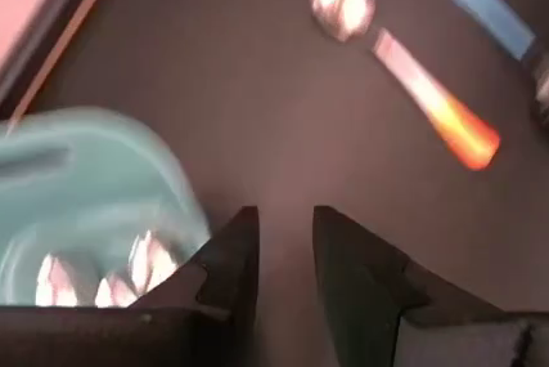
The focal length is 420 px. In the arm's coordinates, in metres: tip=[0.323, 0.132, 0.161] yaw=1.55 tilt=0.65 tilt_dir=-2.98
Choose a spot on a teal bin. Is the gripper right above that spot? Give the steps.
Teal bin: at (23, 197)
Spot straight below the gripper: (296, 252)
Gap right in the image ≈ -0.158 m
Gap up in the image ≈ 0.030 m
Image right, in the arm's axes = (cos(yaw), sin(yaw)) = (cos(1.55), sin(1.55)) = (0.021, 1.000)
Image up, in the arm's axes = (-sin(yaw), cos(yaw)) = (-1.000, 0.021)
Move = gap right * image right + gap up * image up = -0.158 * (0.021, 1.000) + 0.030 * (-1.000, 0.021) = (-0.033, -0.157) m
Goal = tip + move = (0.323, 0.132) + (-0.033, -0.157) = (0.290, -0.025) m
Distance to move = sqrt((-0.033)^2 + (-0.157)^2) = 0.160 m
Lined up (within 0.02 m)? 0.160 >= 0.02, so no
